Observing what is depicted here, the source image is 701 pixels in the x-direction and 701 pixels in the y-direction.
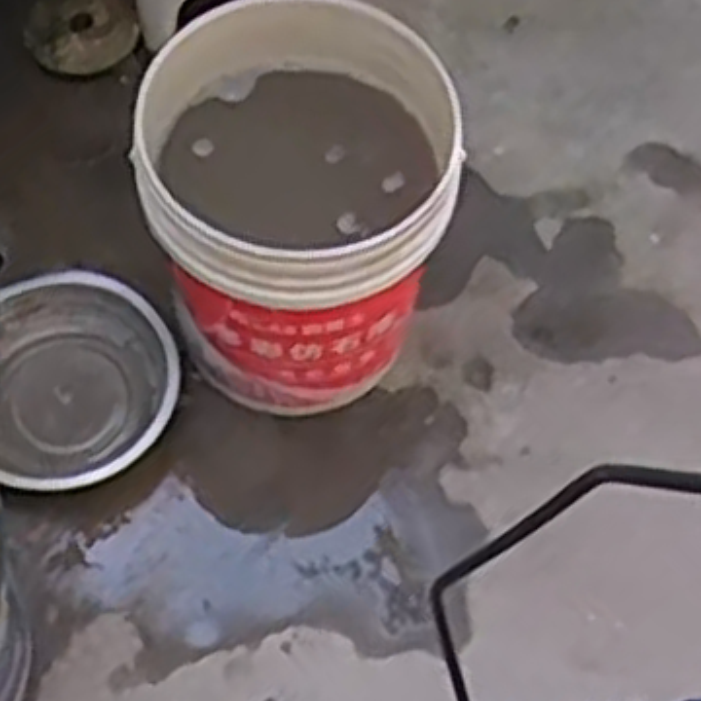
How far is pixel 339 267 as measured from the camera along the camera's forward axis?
1237 mm

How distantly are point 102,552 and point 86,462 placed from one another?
4.64 inches

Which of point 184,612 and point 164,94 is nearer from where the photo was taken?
point 164,94

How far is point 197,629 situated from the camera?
4.606 feet

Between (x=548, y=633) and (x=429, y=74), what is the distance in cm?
62.4

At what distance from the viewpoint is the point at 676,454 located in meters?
1.537

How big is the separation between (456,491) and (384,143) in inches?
16.23

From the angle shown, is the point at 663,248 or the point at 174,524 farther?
the point at 663,248

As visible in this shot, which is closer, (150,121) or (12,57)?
(150,121)

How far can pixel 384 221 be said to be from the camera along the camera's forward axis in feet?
4.341

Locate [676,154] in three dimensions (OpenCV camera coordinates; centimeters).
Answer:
(42.6, -25.6, 175.7)

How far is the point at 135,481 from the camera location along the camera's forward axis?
4.820 feet

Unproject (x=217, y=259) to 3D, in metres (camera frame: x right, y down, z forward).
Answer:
(-0.125, -0.085, 1.229)

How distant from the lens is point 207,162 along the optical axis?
4.389 ft

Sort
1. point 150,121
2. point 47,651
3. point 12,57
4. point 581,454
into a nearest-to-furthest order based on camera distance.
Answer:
point 150,121 < point 47,651 < point 581,454 < point 12,57

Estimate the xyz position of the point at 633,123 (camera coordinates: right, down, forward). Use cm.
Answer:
(37.7, -30.2, 179.1)

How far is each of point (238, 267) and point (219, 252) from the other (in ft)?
0.079

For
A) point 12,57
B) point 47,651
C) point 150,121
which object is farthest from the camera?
point 12,57

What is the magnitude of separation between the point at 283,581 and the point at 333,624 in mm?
74

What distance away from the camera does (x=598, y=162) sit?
1.708m

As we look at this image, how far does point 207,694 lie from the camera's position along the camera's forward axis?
1.370m

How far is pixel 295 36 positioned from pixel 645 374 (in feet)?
1.905

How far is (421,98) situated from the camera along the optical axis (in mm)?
1322
